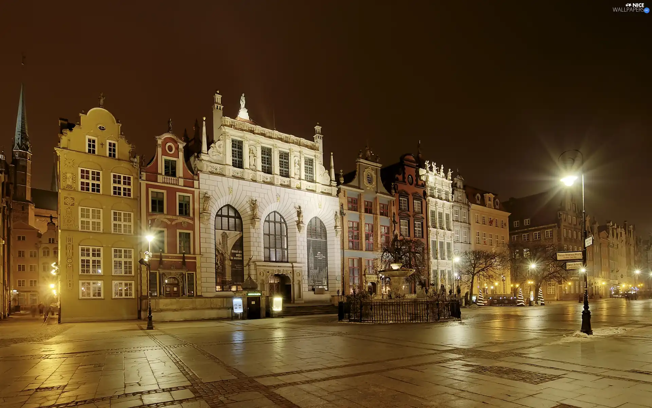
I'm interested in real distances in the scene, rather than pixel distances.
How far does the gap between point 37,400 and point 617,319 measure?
3015 centimetres

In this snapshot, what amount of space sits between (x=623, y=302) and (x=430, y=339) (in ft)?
184

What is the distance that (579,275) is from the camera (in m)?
77.5

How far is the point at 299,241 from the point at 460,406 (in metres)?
42.2

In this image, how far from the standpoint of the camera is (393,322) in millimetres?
27625

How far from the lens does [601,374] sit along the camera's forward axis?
1073 centimetres

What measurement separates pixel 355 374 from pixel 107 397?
5328mm

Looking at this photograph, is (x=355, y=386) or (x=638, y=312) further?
(x=638, y=312)

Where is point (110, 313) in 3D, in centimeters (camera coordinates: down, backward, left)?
(854, -3788, 1688)

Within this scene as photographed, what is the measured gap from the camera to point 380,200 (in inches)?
2359

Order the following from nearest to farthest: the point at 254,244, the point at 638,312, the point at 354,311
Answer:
the point at 354,311, the point at 638,312, the point at 254,244

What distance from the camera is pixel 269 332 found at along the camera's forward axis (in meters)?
23.9

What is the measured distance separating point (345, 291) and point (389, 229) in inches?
421

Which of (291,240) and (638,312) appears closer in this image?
(638,312)

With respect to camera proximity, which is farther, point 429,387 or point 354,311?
point 354,311

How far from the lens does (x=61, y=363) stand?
1399cm

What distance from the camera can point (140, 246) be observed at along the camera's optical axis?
3972 centimetres

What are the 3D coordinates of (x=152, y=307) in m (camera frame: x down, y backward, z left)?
(7.31, -34.12, 12.20)

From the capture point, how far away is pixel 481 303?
54469 millimetres

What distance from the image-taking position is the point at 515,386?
9.73m

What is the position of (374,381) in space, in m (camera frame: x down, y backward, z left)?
(3.82, -10.41, -1.03)

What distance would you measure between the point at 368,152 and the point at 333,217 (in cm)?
1027

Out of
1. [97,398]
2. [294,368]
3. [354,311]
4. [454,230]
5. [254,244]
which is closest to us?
[97,398]
